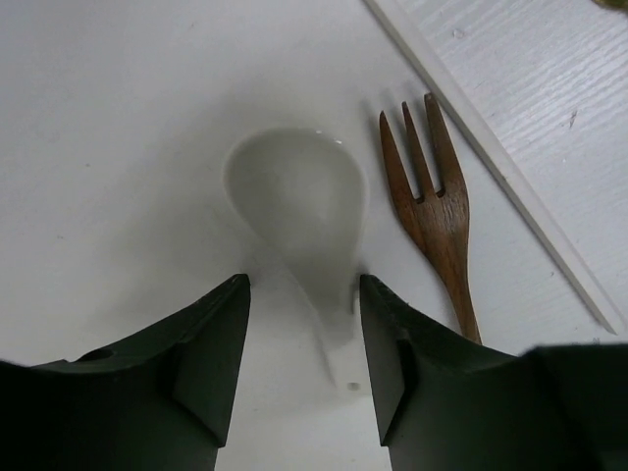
How far away does point (504,169) sit from the point where this was shot?
1: 5 inches
2: 1 inch
3: 3 inches
4: 2 inches

1

Could you tell me how far apart point (183,380) and point (210,137) really are?
1: 7 inches
2: 3 inches
3: 15 inches

2

Point (183,380) — depth? Use inches. A rough figure will do.

3 inches

need distance point (161,300) to point (475,186)
1: 3 inches
2: 5 inches

2

Distance from camera to point (273,35): does it exceed 2 inches?
1: No
2: Yes

2

Is point (210,137) further away from the camera than point (161,300)?
1: No
2: Yes

1

How far back from the lens is point (475,186)?
1: 2 inches
2: 3 inches
3: 5 inches
4: 1 inch

3

How far from point (504,169) is point (484,339)?
1: 8 inches
2: 5 inches
3: 3 inches

3

